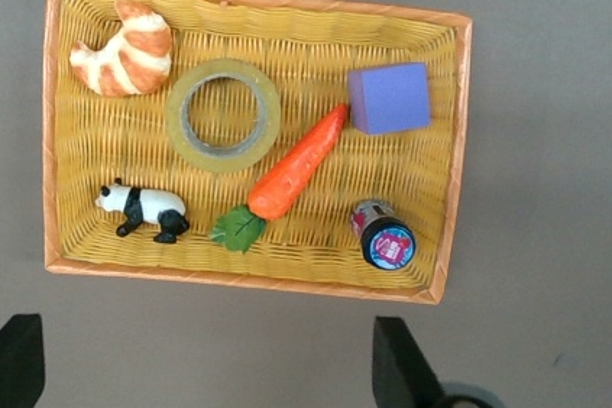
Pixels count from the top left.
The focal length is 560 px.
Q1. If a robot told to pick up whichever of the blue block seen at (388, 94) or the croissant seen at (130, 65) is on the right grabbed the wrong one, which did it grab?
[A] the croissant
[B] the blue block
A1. [A] the croissant

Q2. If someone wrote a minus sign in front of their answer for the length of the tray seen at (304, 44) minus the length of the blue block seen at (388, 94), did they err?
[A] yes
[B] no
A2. [A] yes

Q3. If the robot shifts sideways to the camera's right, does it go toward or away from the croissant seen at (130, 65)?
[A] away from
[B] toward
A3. [A] away from

